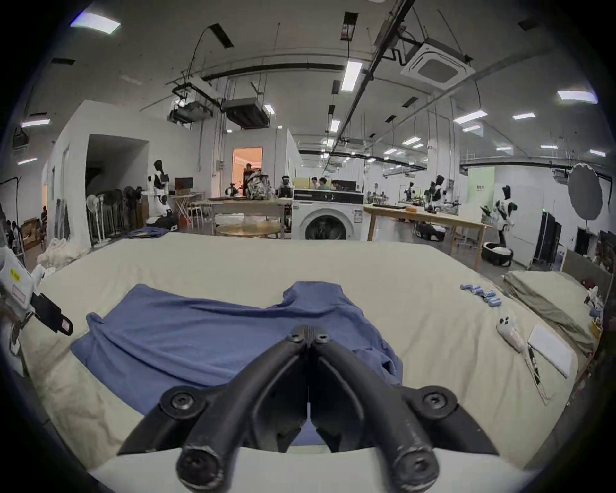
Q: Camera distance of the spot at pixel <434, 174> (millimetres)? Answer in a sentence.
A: The camera is separated from the spot at pixel <434, 174> by 5112 millimetres.
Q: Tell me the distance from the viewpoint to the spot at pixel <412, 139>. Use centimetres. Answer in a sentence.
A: The estimated depth of the spot at pixel <412, 139> from the camera is 569.7 centimetres.
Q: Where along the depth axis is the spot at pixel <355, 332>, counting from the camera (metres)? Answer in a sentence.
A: Along the camera's viewing axis, the spot at pixel <355, 332> is 0.323 metres out.
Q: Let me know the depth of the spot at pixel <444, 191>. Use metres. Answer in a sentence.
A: Along the camera's viewing axis, the spot at pixel <444, 191> is 3.217 metres out.
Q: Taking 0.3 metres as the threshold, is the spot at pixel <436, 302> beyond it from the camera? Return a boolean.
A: true
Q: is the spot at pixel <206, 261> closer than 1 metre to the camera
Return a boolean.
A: true
